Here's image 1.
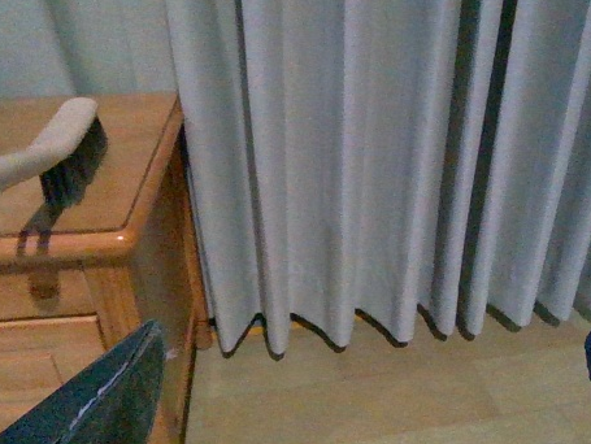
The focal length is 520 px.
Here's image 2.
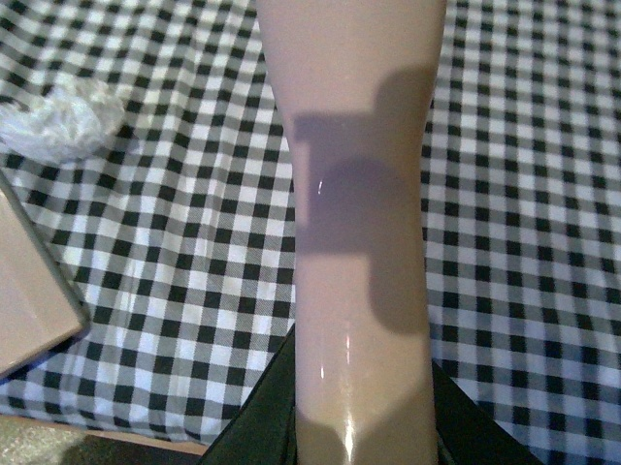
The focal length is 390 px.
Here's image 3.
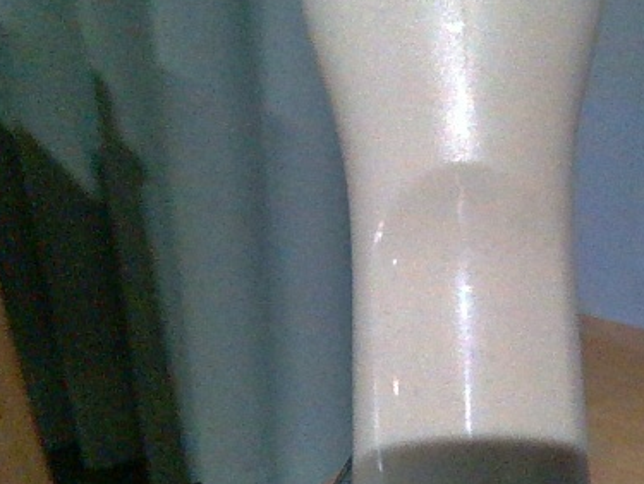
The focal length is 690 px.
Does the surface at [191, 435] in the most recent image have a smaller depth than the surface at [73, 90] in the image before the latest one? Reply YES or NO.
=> NO
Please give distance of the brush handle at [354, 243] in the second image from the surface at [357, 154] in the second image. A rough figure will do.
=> 16 mm
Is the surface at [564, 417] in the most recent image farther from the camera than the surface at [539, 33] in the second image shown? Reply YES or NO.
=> NO
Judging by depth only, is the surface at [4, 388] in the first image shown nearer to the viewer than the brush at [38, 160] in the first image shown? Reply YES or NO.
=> NO
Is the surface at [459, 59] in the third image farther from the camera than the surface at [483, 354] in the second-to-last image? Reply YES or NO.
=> NO
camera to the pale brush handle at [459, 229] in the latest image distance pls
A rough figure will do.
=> 69 mm
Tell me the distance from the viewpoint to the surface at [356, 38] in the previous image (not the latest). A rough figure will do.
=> 72 mm
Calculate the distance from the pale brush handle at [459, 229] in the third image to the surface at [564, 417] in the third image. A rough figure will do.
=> 22 mm
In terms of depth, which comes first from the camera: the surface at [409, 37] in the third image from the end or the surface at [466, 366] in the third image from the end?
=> the surface at [409, 37] in the third image from the end
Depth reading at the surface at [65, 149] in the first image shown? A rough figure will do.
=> 484 mm
